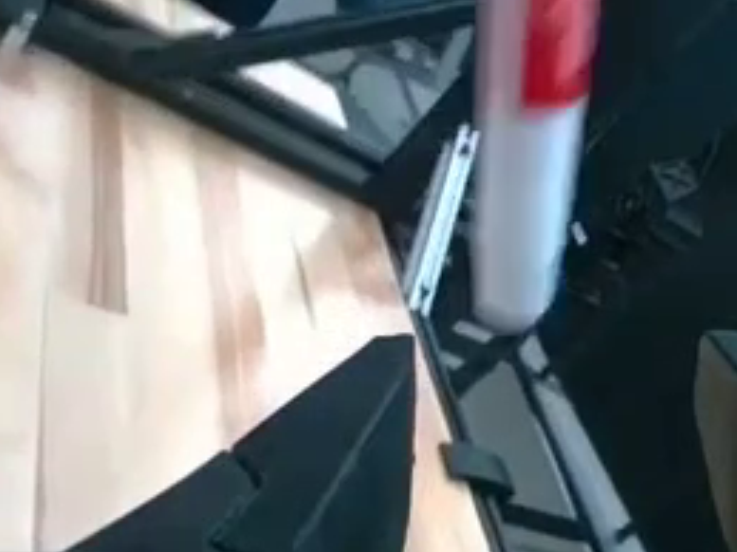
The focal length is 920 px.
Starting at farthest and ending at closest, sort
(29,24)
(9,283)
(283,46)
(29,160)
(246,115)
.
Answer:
(246,115) > (283,46) > (29,24) > (29,160) > (9,283)

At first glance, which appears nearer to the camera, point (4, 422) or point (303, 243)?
point (4, 422)

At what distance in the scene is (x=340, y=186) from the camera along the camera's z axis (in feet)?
2.466

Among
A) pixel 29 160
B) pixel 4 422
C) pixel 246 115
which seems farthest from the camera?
pixel 246 115

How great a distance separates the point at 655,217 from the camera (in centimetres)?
82.0

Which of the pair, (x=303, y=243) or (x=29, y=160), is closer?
(x=29, y=160)

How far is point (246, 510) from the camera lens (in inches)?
2.63

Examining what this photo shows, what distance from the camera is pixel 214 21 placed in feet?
2.607

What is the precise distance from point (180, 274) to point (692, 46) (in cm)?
240.5

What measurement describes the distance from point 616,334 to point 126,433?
2.270m

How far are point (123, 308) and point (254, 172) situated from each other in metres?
0.216

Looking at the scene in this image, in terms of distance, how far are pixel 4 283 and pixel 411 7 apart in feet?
1.111

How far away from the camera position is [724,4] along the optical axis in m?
2.544

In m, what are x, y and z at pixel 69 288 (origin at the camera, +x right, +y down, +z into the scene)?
(-0.148, 0.005, 0.485)

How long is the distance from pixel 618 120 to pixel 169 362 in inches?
97.06

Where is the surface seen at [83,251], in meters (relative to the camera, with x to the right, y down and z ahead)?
(-0.149, -0.014, 0.509)

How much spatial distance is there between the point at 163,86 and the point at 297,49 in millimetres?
95

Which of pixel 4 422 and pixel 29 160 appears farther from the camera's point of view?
pixel 29 160

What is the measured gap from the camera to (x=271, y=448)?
7.7 centimetres

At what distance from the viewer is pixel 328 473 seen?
72 mm

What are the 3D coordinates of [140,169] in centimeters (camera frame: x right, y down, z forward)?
(-14.1, -6.8, 59.8)

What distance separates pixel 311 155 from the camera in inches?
28.77

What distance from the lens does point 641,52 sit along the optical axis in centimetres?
273.8
